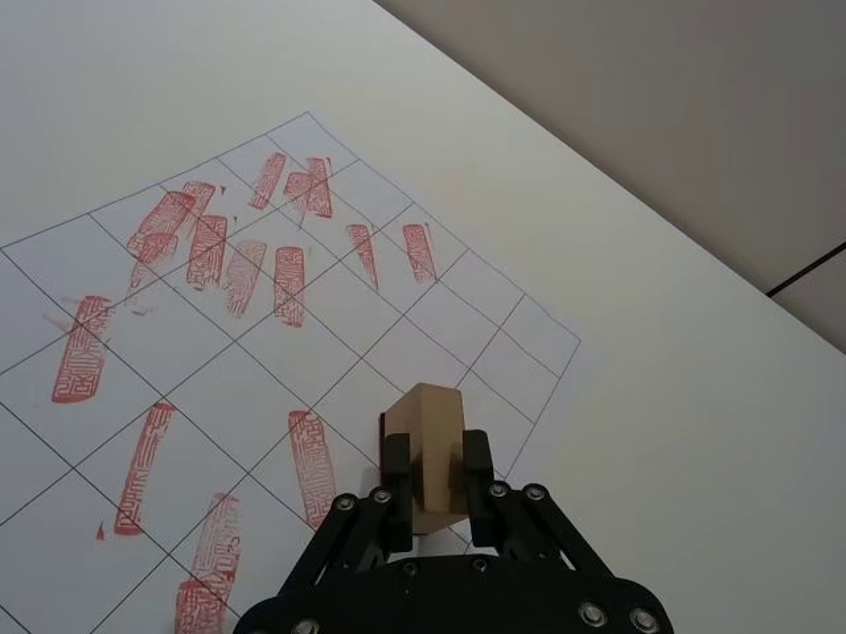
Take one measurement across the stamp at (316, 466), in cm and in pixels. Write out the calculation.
Real size: about 1.3 cm
Edge pixels: (296, 471), (331, 464)
Apparent size = sqrt((331 - 296)^2 + (471 - 464)^2) = 36 px
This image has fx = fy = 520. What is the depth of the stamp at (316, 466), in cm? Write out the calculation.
Depth = focal length * real size / apparent size = 520 * 1.3 / 36 = 18.8 cm
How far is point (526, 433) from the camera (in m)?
0.24
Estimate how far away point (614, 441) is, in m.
0.26
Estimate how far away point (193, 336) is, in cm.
19.9
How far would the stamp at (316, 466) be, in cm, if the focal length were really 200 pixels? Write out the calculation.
Depth = focal length * real size / apparent size = 200 * 1.3 / 36 = 7.2 cm
